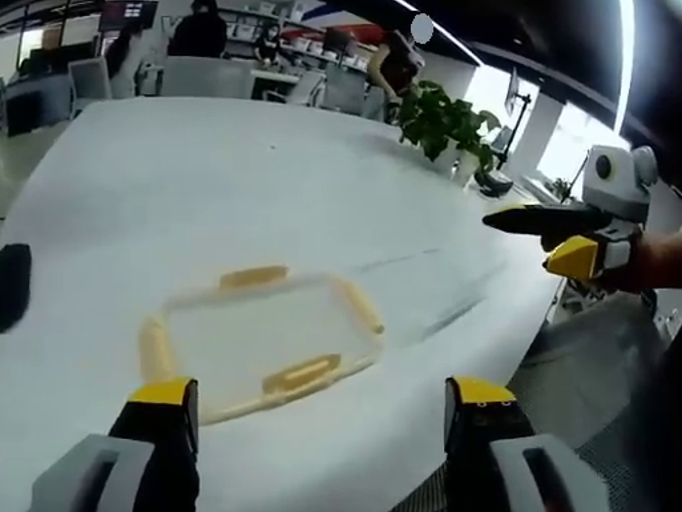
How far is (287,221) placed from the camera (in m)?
0.36

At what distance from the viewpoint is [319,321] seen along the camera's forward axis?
248 millimetres

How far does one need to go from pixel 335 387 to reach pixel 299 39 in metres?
6.33

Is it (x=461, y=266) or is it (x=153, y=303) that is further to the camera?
(x=461, y=266)

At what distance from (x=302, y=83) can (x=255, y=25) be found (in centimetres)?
323.8

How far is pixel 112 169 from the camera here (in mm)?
323

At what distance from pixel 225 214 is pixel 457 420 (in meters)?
0.33

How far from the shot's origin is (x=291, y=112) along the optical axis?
94.7 centimetres

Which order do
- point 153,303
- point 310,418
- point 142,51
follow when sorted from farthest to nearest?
point 142,51
point 153,303
point 310,418

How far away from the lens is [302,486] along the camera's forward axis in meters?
0.13

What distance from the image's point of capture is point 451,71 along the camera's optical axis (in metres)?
5.13

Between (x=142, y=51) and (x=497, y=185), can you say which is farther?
(x=142, y=51)

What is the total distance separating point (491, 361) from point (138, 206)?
1.499 ft

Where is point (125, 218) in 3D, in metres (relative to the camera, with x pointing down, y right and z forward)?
(-0.042, -0.251, 0.258)

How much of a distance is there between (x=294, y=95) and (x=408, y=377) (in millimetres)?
3366

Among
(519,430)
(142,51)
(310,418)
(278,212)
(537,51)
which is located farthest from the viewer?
(537,51)

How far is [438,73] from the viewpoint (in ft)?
17.53

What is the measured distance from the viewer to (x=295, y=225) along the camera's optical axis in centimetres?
35.7

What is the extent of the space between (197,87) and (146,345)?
137.3cm

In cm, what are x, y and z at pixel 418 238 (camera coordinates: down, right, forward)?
(-2.7, 12.3, 43.9)

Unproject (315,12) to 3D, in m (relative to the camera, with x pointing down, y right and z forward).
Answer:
(-5.182, -0.504, 4.339)

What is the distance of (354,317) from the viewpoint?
0.27 meters

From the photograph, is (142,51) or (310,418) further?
(142,51)
